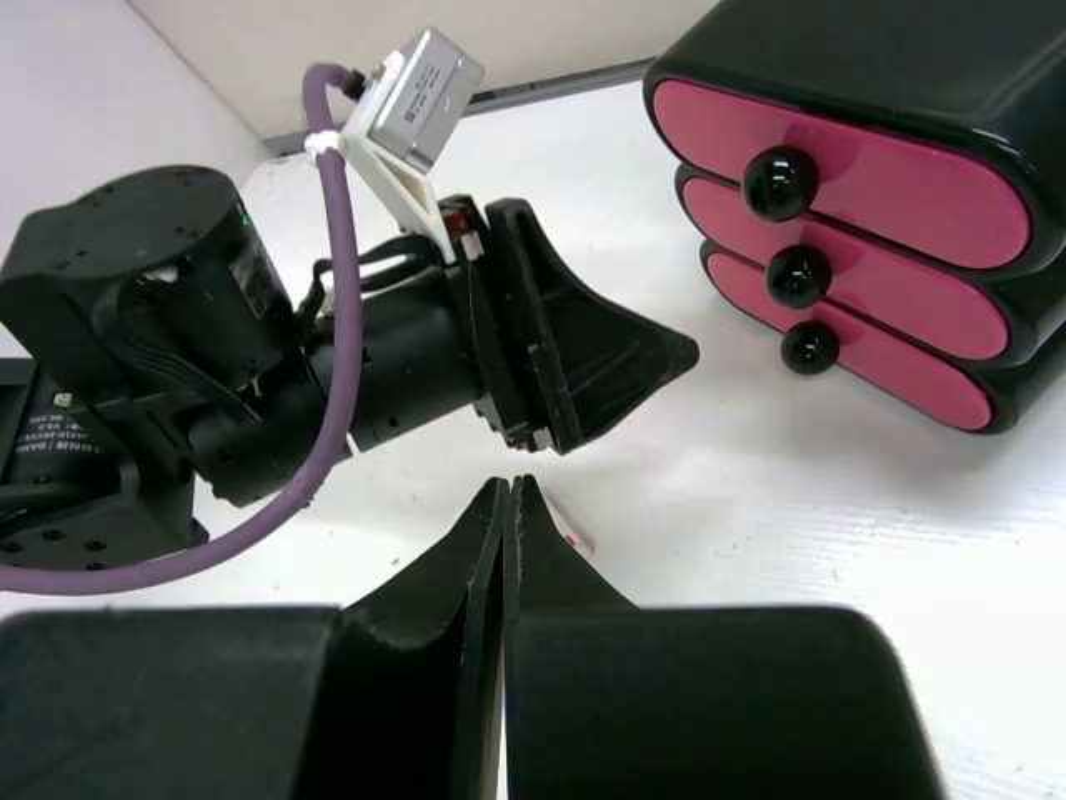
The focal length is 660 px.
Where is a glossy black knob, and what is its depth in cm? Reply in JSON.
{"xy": [811, 342], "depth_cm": 32.6}
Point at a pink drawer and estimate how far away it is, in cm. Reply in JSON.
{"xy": [908, 295], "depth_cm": 26.2}
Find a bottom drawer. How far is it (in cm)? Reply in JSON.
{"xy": [968, 399], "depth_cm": 27.2}
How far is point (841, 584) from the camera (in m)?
0.315
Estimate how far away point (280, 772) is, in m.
0.029
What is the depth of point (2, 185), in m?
0.678
